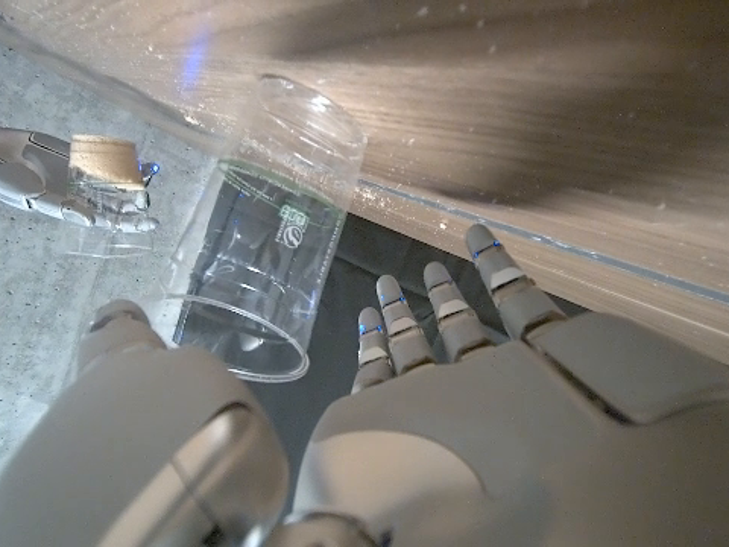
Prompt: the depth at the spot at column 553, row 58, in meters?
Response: 0.076 m

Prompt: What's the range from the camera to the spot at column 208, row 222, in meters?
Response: 0.159 m

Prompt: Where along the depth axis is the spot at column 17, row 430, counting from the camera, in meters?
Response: 0.879 m

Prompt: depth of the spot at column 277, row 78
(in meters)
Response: 0.161 m

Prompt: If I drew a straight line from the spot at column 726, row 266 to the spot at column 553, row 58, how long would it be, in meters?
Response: 0.123 m

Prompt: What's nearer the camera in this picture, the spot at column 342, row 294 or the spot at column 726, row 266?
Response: the spot at column 726, row 266

